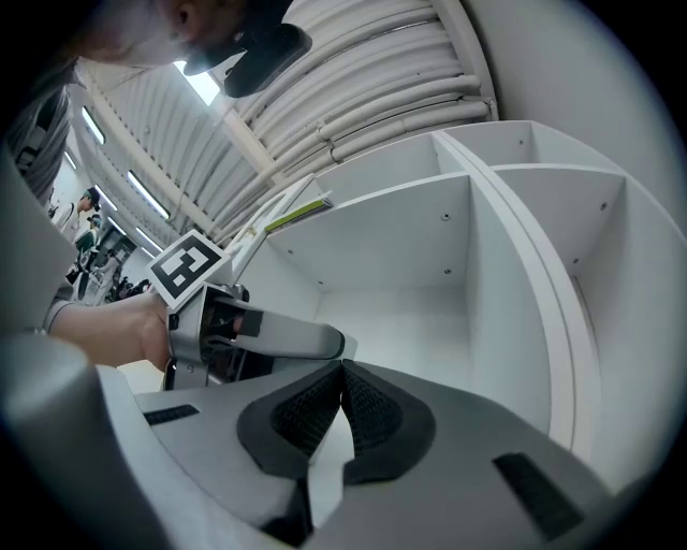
white compartment shelf (x, y): column 452, row 248
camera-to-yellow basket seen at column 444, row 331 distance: Not in the image
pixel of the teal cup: No teal cup visible
